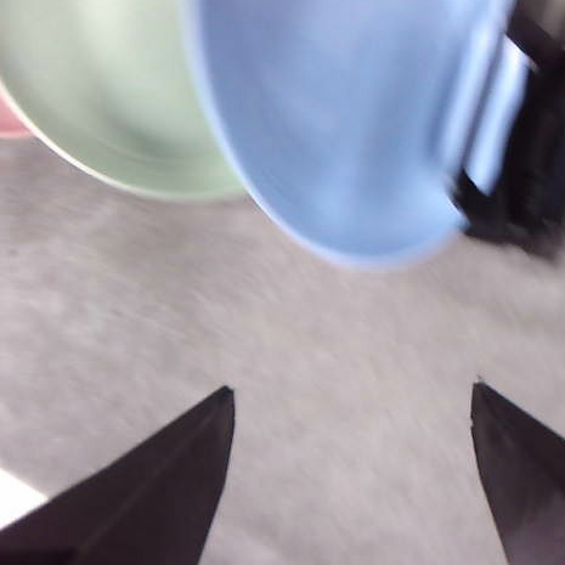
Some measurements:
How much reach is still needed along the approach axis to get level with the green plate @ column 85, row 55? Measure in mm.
About 214 mm.
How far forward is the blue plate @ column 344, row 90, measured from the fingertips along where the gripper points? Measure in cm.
About 17.2 cm.
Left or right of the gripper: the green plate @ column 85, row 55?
Left.
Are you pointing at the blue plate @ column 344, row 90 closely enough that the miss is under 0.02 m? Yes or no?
No.
